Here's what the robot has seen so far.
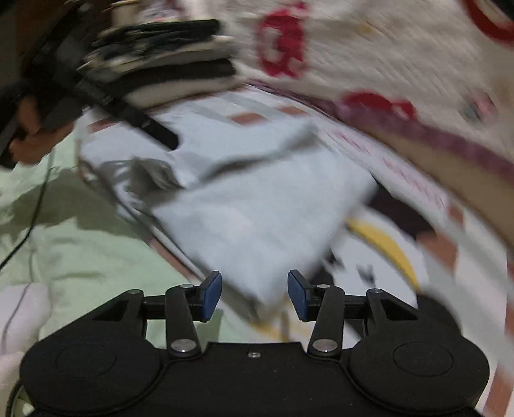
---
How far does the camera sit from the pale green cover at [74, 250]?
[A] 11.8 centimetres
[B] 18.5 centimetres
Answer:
B
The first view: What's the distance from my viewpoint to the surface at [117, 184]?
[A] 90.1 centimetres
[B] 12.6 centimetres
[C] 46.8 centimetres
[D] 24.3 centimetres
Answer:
D
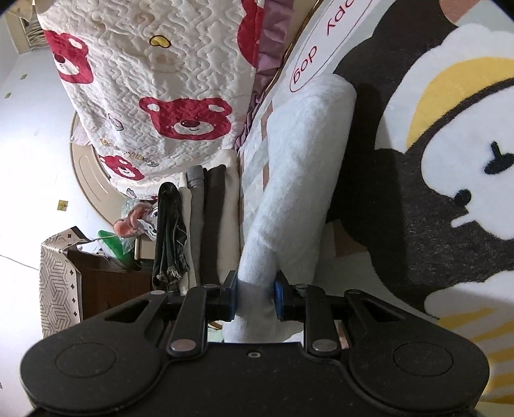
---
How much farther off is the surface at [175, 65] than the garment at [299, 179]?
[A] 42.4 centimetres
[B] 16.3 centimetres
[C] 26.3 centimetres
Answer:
C
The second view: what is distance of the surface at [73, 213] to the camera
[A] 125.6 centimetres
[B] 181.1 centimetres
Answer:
A
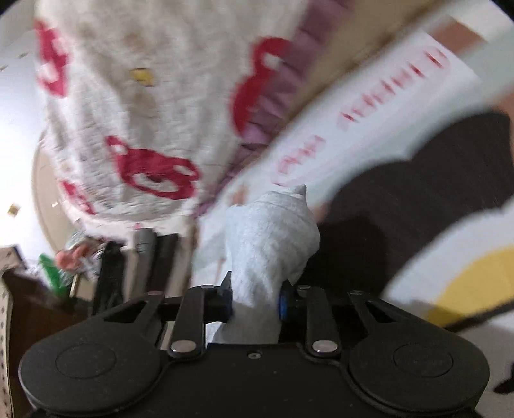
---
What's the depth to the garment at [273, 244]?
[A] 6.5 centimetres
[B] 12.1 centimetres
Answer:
B
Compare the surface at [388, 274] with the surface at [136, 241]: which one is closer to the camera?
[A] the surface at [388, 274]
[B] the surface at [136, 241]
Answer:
A
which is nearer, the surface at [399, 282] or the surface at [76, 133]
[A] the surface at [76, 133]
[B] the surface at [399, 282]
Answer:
B
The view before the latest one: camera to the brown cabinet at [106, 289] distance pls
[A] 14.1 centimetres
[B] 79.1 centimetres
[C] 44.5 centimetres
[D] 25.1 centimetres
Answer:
B
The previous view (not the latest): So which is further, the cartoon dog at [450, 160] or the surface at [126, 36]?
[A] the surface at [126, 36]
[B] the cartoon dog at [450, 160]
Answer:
A
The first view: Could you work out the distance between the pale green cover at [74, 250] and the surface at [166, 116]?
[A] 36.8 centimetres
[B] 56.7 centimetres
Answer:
A
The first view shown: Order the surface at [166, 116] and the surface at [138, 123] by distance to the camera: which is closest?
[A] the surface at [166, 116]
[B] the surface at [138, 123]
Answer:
B
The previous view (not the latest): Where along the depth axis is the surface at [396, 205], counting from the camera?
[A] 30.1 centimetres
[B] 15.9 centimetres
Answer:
B
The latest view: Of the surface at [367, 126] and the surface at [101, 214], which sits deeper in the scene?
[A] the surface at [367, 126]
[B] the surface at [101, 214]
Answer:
B
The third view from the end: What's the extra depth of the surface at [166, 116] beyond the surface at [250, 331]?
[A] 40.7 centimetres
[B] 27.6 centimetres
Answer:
B
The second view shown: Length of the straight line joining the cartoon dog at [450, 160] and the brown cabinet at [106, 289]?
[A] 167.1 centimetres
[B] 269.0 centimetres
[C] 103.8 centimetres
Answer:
C
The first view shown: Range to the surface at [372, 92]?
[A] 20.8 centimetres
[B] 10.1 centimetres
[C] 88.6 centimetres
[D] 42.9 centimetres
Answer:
D
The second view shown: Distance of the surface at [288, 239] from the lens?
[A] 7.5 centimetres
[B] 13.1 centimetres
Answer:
B
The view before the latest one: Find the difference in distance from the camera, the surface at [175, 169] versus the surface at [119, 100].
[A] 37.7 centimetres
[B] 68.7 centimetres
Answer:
A
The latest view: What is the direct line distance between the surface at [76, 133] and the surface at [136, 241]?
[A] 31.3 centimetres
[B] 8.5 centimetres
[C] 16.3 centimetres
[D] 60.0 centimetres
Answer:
A
